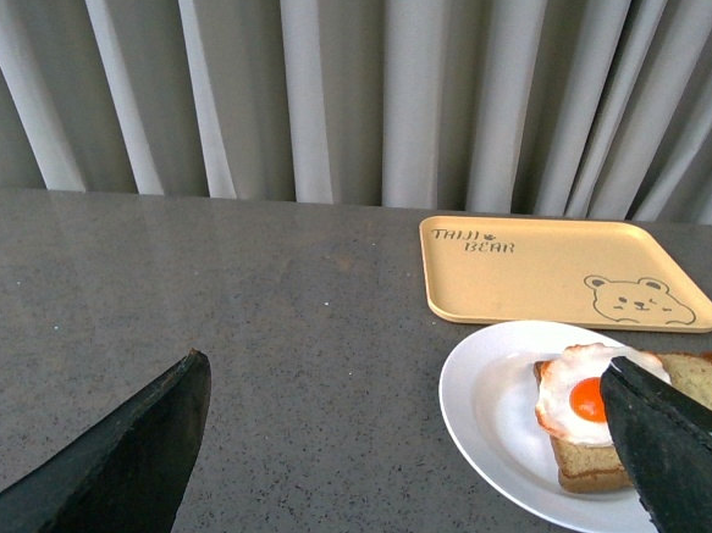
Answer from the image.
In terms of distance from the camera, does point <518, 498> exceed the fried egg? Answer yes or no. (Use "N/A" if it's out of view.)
no

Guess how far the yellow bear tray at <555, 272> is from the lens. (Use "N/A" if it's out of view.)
0.576 m

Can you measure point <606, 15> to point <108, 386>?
0.643 m

